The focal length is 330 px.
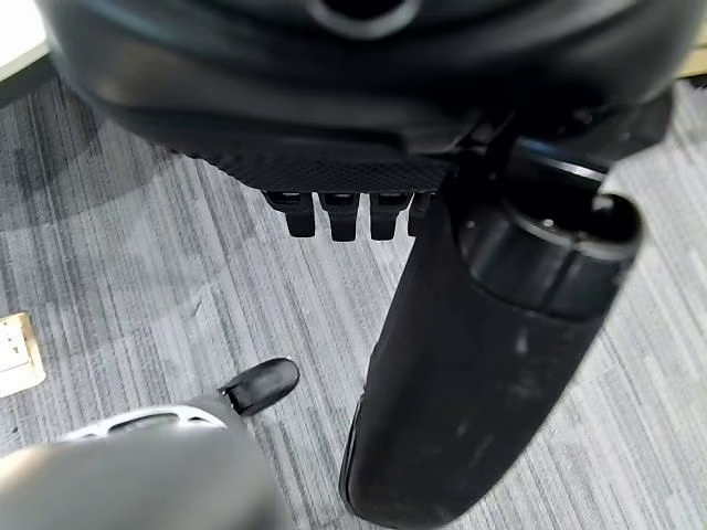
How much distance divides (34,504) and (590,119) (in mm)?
204

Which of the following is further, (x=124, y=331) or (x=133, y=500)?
(x=124, y=331)

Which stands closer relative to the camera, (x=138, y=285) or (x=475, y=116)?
(x=475, y=116)

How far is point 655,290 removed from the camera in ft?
2.78

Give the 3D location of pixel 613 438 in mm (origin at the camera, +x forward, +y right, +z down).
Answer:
(688, 501, 334)

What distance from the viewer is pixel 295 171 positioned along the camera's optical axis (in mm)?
78

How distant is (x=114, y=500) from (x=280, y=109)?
0.18 metres

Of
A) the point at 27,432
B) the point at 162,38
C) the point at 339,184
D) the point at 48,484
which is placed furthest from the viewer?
the point at 27,432

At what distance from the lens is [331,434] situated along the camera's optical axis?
583mm

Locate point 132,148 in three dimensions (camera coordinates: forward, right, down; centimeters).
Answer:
(62.1, -44.4, -23.9)

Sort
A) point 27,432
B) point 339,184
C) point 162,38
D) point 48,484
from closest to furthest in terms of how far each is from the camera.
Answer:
point 162,38 < point 339,184 < point 48,484 < point 27,432

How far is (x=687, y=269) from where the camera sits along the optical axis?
35.67 inches

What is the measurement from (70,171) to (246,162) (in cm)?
73.5

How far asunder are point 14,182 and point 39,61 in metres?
0.48

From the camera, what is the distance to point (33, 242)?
1.795 feet

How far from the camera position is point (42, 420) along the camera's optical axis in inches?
19.66

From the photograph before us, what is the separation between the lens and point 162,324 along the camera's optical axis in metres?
0.57

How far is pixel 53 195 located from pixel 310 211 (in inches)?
26.85

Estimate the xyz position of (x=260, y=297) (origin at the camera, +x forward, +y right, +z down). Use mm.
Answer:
(615, -204, 38)

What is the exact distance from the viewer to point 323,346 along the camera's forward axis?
0.62 meters

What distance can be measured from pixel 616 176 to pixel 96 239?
124.1cm

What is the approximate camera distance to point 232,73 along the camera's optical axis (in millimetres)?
45

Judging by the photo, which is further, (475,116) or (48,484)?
(48,484)
